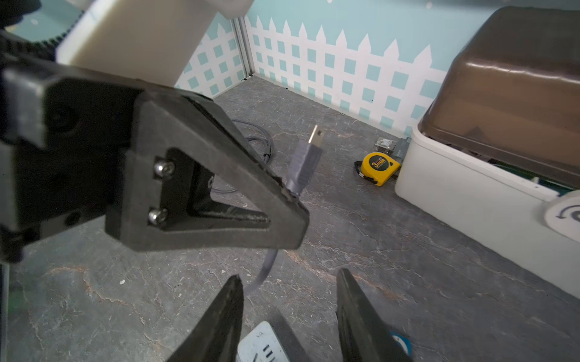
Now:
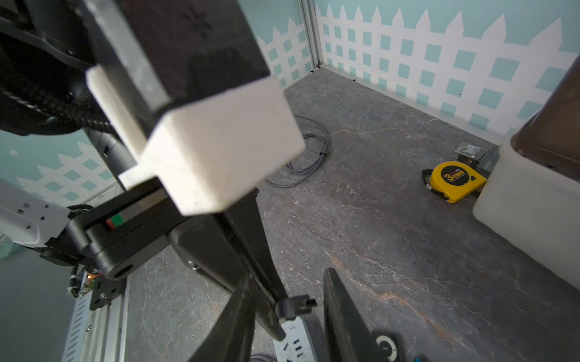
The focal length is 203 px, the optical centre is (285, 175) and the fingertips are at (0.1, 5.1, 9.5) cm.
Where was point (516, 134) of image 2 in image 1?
[420, 121]
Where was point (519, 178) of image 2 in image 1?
[427, 155]
